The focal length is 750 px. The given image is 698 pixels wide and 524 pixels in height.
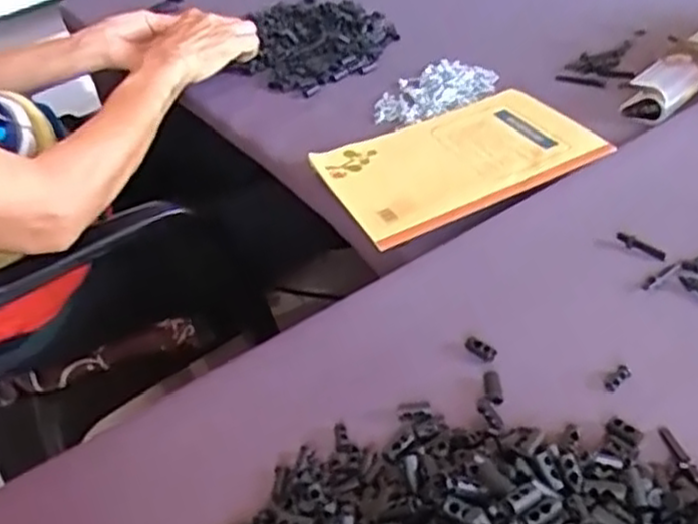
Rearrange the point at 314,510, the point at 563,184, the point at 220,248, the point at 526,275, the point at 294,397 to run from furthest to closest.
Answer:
the point at 220,248 → the point at 563,184 → the point at 526,275 → the point at 294,397 → the point at 314,510

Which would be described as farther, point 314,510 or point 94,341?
point 94,341

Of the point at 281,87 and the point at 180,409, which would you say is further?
the point at 281,87

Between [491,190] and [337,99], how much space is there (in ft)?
0.92

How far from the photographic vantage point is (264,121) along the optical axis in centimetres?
78.4

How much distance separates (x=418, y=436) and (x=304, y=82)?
514 millimetres

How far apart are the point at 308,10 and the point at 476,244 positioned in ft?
1.82

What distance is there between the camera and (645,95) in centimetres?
63.7

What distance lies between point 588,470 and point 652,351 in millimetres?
112

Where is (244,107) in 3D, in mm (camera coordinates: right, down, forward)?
(-109, -160, 781)

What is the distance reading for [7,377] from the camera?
78.9 centimetres

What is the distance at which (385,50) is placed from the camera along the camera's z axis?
83.2cm

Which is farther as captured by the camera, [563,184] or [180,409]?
[563,184]

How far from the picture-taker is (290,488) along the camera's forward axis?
388mm

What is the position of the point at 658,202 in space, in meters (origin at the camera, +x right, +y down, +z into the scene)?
(0.219, -0.042, 0.521)

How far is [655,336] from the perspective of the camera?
435 millimetres

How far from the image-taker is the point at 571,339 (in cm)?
44.1

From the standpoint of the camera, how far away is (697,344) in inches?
16.81

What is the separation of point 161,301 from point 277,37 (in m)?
0.34

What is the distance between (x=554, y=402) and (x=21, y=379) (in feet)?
1.94

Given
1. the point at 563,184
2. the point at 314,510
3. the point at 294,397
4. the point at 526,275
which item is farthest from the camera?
the point at 563,184

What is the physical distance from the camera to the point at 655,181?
54.5 cm

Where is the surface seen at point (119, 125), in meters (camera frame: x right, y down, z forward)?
(-0.211, -0.125, 0.699)
